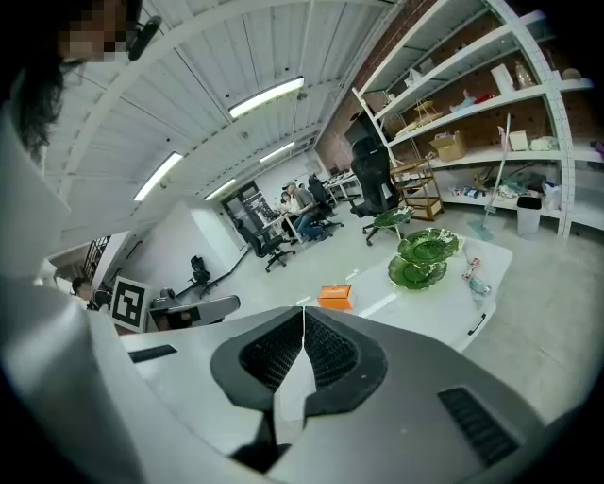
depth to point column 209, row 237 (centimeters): 396
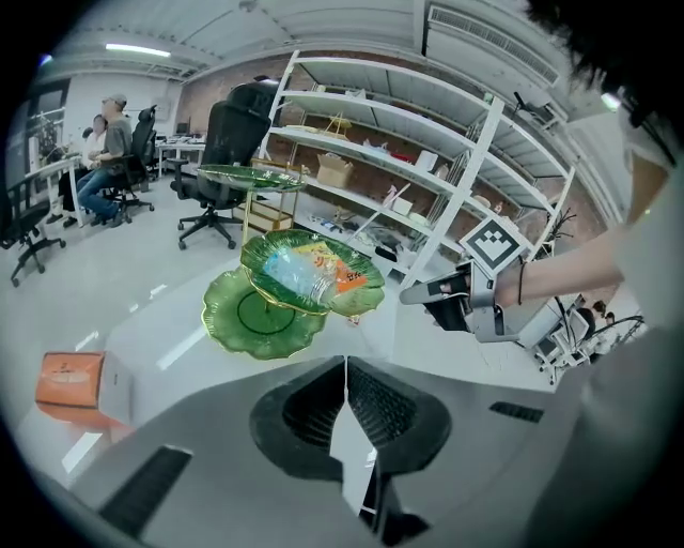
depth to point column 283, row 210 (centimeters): 168
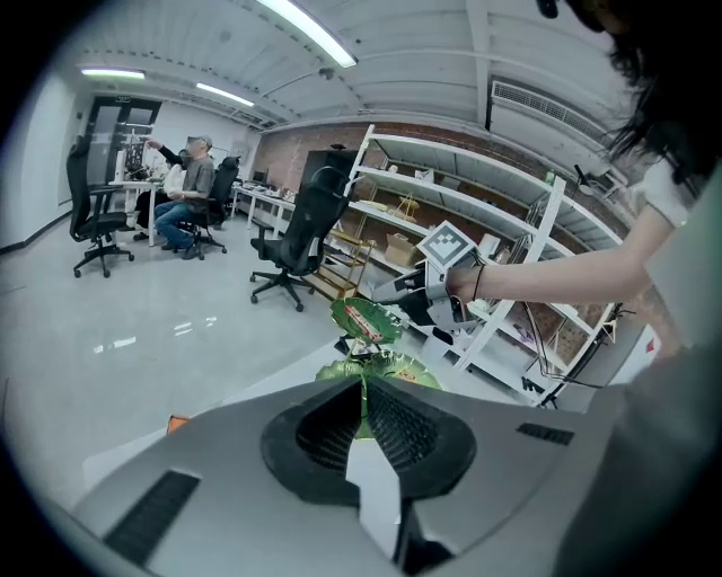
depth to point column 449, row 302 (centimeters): 23
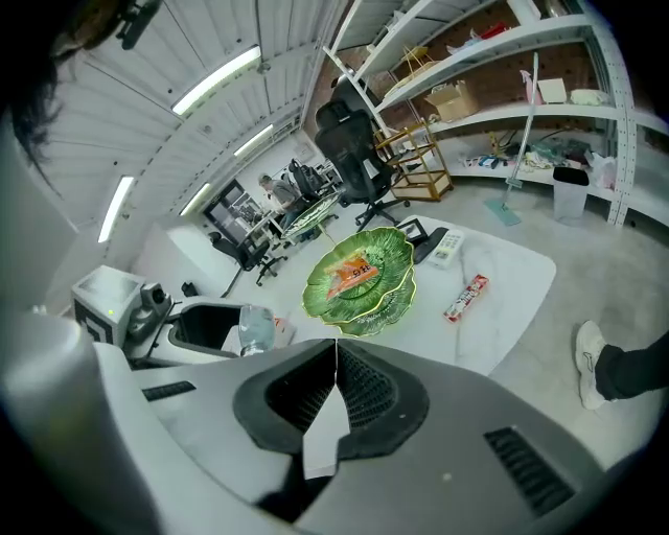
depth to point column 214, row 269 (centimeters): 389
